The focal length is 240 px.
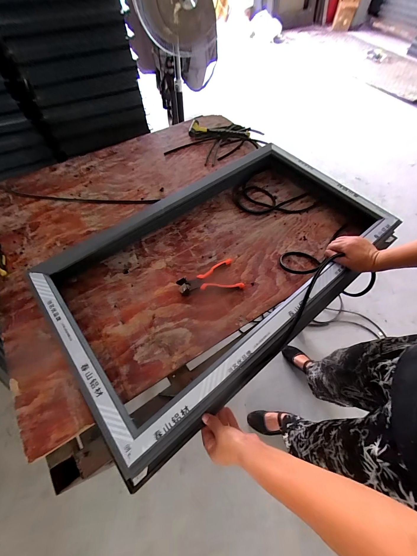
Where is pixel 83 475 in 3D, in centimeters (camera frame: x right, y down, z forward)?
(-23.5, 37.2, 44.5)

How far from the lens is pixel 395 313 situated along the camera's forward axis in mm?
1370

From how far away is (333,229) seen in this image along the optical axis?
2.438 feet

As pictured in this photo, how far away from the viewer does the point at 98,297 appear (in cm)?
61.5

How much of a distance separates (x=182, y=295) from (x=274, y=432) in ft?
2.837

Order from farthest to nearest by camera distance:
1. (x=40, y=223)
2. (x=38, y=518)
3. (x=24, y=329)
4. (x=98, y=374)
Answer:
(x=38, y=518)
(x=40, y=223)
(x=24, y=329)
(x=98, y=374)

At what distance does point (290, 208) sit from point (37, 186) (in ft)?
2.896

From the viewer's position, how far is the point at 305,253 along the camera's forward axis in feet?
2.311

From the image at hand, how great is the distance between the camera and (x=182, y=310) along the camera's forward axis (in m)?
0.598

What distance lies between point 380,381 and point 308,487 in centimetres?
28.0

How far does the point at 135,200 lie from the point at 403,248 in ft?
2.471

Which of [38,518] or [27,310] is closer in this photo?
[27,310]

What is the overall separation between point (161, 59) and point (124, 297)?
7.160 feet

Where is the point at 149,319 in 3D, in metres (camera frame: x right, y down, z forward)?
(-0.146, 0.104, 0.587)

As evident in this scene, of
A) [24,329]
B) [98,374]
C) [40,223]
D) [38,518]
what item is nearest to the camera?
[98,374]

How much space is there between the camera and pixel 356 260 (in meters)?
0.553

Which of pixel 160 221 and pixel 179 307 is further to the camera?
pixel 160 221

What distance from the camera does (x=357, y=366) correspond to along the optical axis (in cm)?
62.7

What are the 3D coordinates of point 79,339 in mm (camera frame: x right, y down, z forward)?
(-263, 127, 483)

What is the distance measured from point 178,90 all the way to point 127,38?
0.718 metres

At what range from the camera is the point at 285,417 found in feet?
3.375

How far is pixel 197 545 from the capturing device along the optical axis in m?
0.902

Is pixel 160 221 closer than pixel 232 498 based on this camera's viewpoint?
Yes
